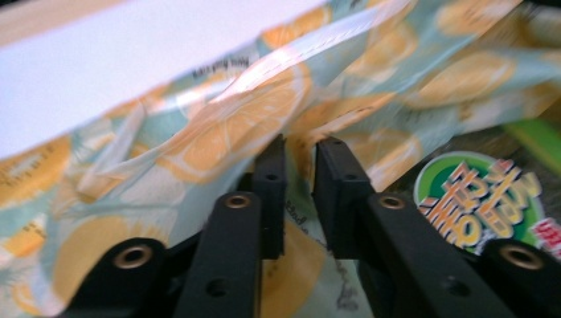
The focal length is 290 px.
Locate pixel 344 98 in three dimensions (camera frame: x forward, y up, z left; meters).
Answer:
(0.114, 0.024, -0.026)

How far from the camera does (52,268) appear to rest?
0.321 feet

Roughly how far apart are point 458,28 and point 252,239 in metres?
0.138

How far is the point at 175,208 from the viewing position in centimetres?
10.1

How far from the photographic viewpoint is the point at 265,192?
0.264 ft

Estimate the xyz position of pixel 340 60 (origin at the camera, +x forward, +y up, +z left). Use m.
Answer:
(0.115, 0.040, -0.024)

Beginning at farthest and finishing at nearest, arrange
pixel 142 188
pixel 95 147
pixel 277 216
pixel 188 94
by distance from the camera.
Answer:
pixel 188 94 > pixel 95 147 > pixel 142 188 > pixel 277 216

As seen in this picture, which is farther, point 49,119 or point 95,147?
point 49,119

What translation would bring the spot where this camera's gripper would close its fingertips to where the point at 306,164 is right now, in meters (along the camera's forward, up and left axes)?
(-0.004, 0.000, 0.000)

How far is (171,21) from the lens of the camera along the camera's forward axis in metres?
0.213

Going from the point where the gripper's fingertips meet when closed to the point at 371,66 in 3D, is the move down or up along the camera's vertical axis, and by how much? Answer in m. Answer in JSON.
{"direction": "up", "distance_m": 0.040}

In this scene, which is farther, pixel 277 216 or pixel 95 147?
pixel 95 147

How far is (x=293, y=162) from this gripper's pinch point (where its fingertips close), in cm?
0.5

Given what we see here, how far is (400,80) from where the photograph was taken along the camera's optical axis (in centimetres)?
11.0

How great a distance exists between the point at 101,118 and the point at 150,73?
5.1cm

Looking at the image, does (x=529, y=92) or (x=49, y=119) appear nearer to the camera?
(x=529, y=92)

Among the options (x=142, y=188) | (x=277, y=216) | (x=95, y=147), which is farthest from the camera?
(x=95, y=147)

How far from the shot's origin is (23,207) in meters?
0.126

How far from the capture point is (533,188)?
0.399ft

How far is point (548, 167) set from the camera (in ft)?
0.409

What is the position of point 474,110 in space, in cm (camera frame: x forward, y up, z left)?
(12.8, 2.2, -8.7)

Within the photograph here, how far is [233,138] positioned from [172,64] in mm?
118

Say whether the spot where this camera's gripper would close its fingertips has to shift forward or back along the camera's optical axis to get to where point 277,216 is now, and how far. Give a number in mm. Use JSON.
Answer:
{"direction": "back", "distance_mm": 30}

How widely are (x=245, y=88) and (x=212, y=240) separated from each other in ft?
0.226

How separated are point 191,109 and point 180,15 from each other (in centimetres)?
11.2

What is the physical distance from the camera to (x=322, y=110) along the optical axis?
114 mm
